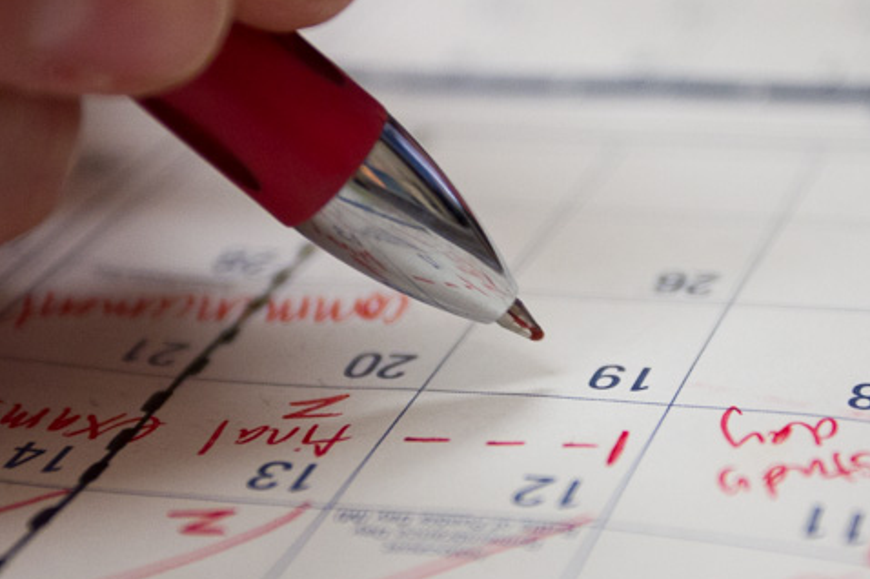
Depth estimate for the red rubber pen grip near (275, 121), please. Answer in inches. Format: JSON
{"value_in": 6.5}
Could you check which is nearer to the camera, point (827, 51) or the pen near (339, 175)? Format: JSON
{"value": "pen near (339, 175)"}
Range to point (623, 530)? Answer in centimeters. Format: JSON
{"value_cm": 15.5}
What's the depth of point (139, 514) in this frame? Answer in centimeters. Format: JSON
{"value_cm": 16.2}
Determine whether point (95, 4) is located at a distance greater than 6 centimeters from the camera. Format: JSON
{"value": true}
